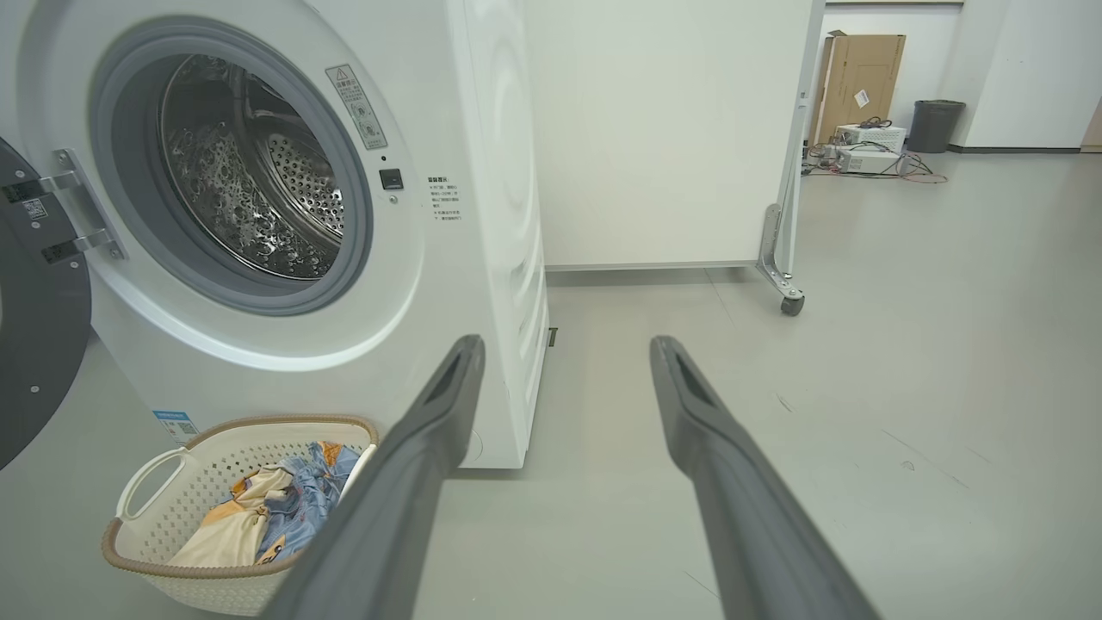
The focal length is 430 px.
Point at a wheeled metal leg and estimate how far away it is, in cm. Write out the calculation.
Pixel: (767, 257)
Edge pixels: (764, 222), (789, 315)
Span in pixels = √((789 - 764)² + (315 - 222)²) = 96 px
True span ≈ 24.8 cm
Depth = focal length × true span / span in pixels = 430 × 24.8 / 96 = 111.1 cm
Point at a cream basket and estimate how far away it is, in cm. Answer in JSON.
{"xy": [246, 444], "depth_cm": 61.1}
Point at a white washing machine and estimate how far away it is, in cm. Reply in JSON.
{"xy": [288, 136], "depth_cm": 72.1}
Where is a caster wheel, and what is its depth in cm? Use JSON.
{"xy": [789, 304], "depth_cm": 100.9}
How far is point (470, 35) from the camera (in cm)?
39.2
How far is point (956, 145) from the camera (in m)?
2.344
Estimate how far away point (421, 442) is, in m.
0.078
